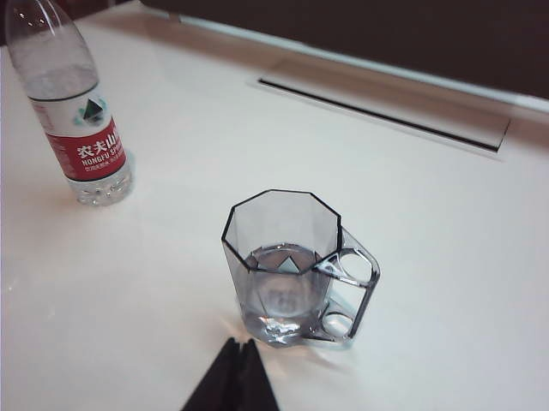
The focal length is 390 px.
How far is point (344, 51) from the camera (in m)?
0.667
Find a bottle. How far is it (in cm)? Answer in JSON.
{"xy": [52, 60], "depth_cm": 31.8}
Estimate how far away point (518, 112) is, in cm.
56.1
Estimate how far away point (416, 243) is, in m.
0.382
